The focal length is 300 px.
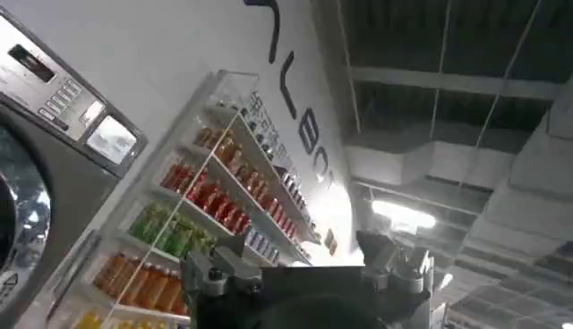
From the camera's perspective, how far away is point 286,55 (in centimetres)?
295.2

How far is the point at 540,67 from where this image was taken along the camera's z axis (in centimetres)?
303.1

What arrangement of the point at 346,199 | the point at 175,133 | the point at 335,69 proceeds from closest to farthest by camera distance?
1. the point at 175,133
2. the point at 335,69
3. the point at 346,199

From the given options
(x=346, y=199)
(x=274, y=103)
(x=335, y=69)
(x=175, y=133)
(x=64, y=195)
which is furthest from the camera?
(x=346, y=199)

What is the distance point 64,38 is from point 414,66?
3521 millimetres

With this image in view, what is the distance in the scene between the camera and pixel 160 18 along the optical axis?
170.0 centimetres

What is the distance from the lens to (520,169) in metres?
3.933

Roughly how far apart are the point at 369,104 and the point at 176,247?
4.173 m

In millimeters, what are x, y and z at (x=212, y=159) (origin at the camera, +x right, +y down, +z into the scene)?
(-504, -71, 1933)

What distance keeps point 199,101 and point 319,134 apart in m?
2.319

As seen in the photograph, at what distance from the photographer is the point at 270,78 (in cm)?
279.9

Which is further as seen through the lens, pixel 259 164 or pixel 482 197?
pixel 482 197

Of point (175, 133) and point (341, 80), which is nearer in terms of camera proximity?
point (175, 133)

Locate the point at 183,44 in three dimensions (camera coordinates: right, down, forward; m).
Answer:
(-0.681, -0.803, 1.877)

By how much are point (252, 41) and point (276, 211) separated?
5.067 feet

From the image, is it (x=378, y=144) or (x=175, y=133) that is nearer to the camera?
(x=175, y=133)

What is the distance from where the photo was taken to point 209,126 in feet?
7.028

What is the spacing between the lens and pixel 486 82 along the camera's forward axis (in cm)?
330.4

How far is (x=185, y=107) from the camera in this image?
2027 mm

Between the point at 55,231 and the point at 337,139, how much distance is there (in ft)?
14.617

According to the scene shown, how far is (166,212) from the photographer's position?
75.80 inches

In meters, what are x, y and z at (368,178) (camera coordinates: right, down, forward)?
(1.569, 0.159, 5.936)

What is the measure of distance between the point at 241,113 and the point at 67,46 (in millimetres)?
981
